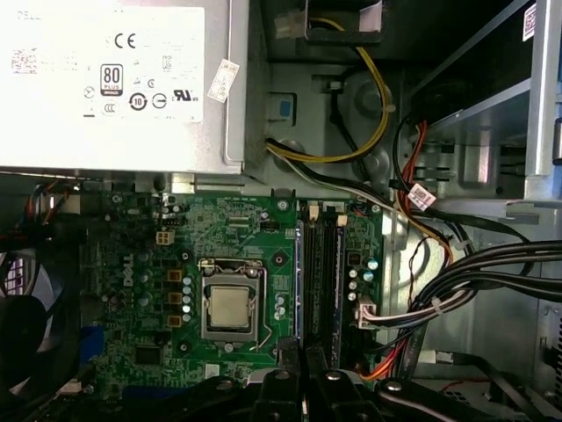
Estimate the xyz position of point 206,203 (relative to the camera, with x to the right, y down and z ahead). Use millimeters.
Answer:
(-57, -9, 275)

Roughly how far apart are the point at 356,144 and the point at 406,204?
65 millimetres

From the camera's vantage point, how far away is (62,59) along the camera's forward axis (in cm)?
13.2

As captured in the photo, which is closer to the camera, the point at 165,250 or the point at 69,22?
the point at 69,22

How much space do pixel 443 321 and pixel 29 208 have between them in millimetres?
312

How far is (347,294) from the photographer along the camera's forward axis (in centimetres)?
26.9

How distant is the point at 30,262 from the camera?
19.3 cm

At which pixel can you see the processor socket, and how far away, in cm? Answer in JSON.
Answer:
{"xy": [230, 309], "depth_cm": 27.3}

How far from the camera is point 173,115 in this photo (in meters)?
0.13

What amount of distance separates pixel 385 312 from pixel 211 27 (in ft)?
0.80

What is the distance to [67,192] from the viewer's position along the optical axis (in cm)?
22.9

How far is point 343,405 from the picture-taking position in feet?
0.29

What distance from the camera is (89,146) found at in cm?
13.4

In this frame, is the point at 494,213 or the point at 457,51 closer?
the point at 494,213

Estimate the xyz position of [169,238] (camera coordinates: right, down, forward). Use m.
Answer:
(-0.084, 0.018, 0.267)

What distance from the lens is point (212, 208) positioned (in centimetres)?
27.5

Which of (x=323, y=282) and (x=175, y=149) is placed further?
(x=323, y=282)

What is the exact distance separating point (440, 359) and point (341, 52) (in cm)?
22.6

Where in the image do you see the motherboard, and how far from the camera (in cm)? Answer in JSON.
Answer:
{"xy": [132, 228], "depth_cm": 27.7}
